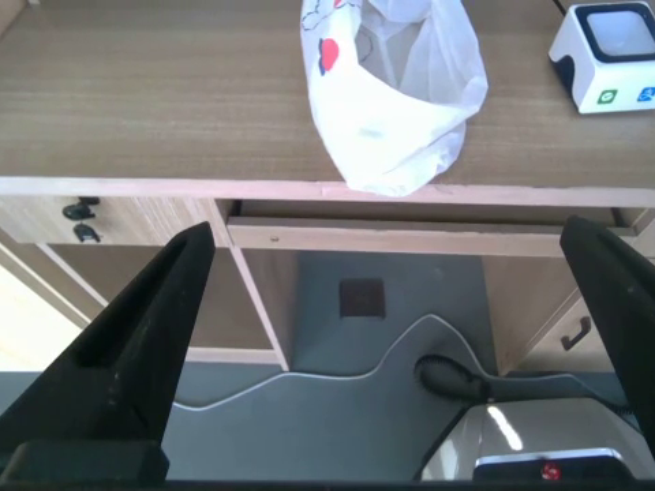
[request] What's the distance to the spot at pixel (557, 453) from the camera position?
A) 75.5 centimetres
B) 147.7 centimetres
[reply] A) 75.5 centimetres
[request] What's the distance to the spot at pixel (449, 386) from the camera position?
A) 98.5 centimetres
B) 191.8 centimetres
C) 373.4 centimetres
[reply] A) 98.5 centimetres
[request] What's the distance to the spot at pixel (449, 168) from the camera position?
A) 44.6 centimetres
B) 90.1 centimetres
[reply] A) 44.6 centimetres
